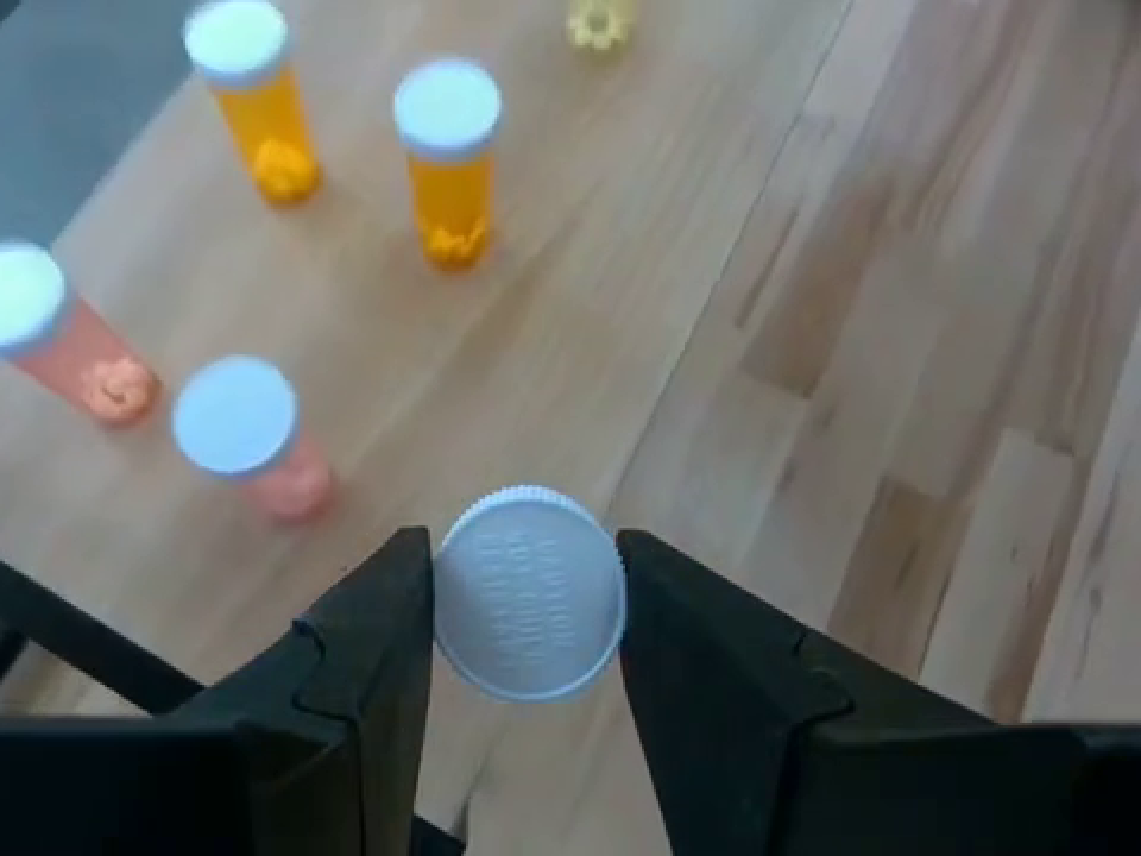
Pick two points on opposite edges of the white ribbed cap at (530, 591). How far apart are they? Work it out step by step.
Real size ≈ 2.7 cm
Edges: (530, 486), (530, 702)
Apparent size = 702 - 486 = 216 px
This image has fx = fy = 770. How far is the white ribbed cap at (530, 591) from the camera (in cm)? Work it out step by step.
Depth = focal length · real size / apparent size = 770 · 2.7 / 216 = 9.6 cm
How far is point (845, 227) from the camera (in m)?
0.407
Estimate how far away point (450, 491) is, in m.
0.219
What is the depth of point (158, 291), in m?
0.240
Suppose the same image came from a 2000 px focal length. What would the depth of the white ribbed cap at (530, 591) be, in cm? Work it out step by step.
Depth = focal length · real size / apparent size = 2000 · 2.7 / 216 = 25.0 cm
